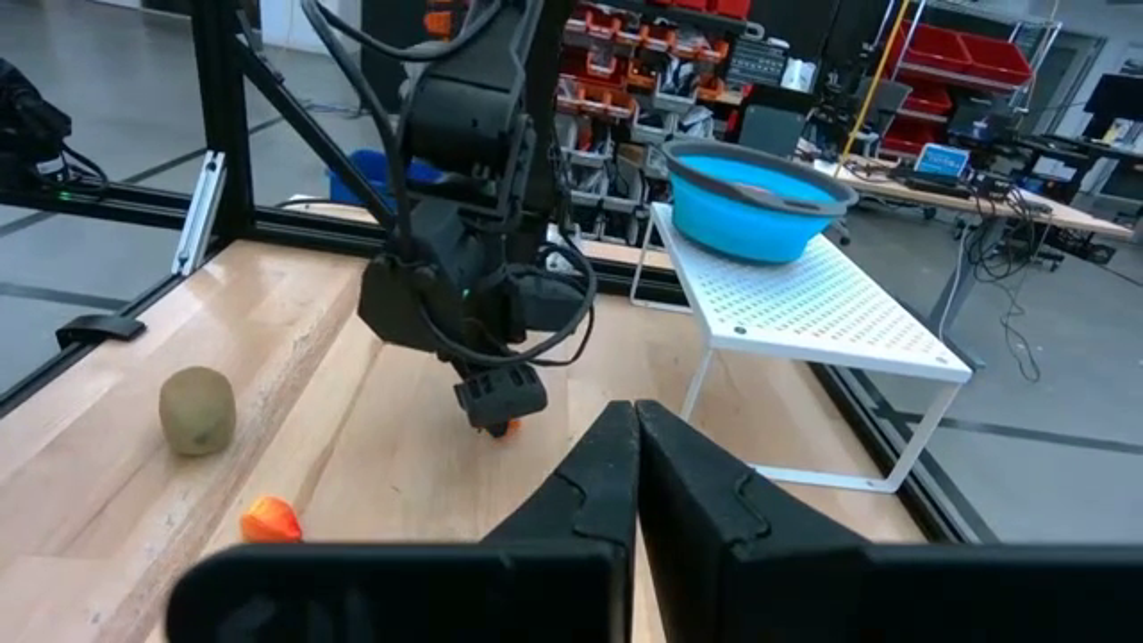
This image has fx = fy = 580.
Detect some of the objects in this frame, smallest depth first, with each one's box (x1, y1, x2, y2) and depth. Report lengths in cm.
1. black plastic part: [454, 364, 548, 427]; 38.9 cm
2. green kiwi: [159, 366, 236, 455]; 40.6 cm
3. black plastic part: [55, 314, 146, 348]; 50.6 cm
4. blue collapsible basin: [663, 139, 857, 263]; 51.7 cm
5. office chair: [832, 77, 913, 246]; 336.4 cm
6. computer monitor: [948, 100, 1014, 145]; 400.3 cm
7. red storage bin: [904, 80, 954, 116]; 401.8 cm
8. red storage bin: [889, 21, 972, 73]; 404.2 cm
9. red storage bin: [959, 34, 1032, 86]; 411.7 cm

